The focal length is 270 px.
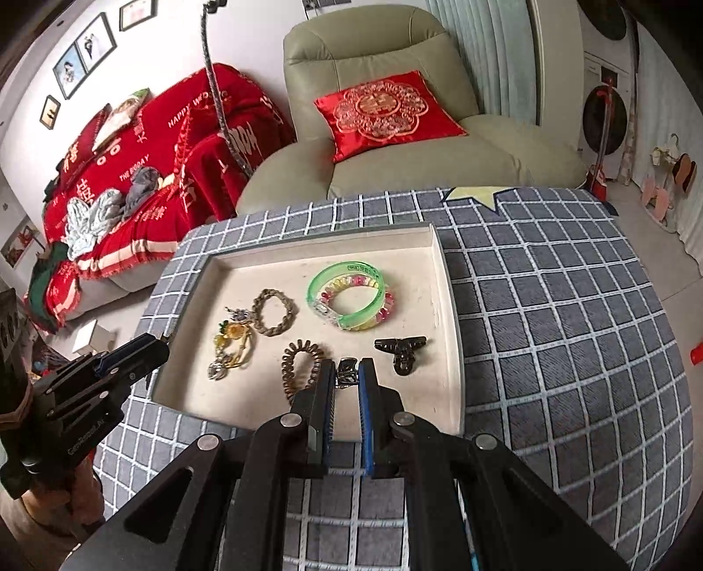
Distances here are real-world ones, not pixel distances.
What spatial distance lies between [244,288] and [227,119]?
1.060m

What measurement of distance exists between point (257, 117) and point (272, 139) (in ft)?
0.462

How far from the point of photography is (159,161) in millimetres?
1136

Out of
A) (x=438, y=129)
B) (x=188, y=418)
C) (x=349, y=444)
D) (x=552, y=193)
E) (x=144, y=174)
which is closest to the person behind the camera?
(x=349, y=444)

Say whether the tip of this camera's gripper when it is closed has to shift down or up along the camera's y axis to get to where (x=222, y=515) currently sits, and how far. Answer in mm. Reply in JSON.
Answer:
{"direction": "down", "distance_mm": 25}

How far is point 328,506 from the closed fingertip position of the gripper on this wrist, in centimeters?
12.7

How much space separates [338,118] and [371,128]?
144 mm

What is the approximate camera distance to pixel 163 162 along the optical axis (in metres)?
1.142

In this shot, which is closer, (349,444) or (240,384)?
(349,444)

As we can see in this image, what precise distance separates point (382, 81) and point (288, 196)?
2.014ft

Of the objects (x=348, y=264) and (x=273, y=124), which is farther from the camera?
(x=273, y=124)

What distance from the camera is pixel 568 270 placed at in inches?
8.94

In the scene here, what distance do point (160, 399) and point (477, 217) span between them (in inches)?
17.02

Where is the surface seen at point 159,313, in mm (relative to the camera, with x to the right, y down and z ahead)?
(-279, 21, 340)

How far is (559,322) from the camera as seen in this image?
7.83 inches

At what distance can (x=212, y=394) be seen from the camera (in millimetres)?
242

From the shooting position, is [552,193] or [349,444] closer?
[349,444]

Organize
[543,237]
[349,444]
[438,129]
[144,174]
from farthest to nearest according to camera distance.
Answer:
[144,174] > [438,129] > [543,237] > [349,444]

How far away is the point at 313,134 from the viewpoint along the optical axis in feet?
3.065

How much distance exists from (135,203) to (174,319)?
1230 mm

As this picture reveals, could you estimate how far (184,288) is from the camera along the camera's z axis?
1.192 ft

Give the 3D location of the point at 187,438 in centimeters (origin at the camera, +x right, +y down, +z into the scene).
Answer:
(-16.2, 14.3, 21.8)

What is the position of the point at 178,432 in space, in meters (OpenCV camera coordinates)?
(-0.177, 0.142, 0.224)

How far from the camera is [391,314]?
250mm

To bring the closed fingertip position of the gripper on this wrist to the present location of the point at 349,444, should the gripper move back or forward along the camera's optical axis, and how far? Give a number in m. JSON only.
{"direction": "forward", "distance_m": 0.062}

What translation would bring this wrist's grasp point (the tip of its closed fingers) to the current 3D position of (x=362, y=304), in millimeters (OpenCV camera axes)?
(16, -32, 135)

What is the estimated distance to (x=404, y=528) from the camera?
140mm
